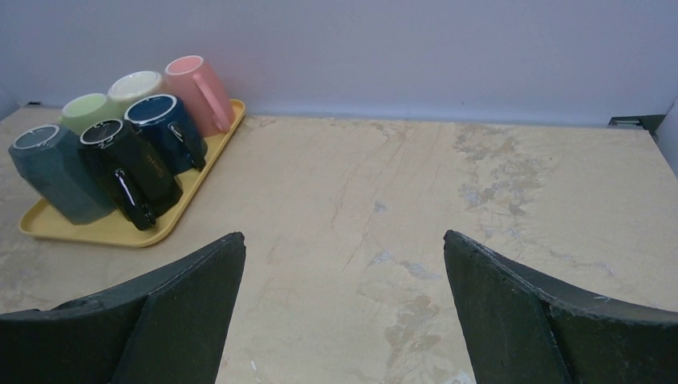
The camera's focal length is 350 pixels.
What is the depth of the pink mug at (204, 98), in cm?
49.9
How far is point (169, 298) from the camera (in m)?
0.085
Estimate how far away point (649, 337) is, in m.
0.049
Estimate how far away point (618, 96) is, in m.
0.473
